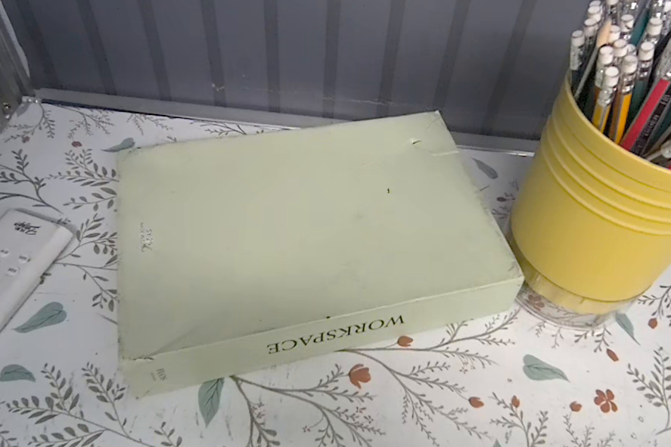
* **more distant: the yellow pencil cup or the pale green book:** the pale green book
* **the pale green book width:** 7 inches
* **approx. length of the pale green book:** 10 inches
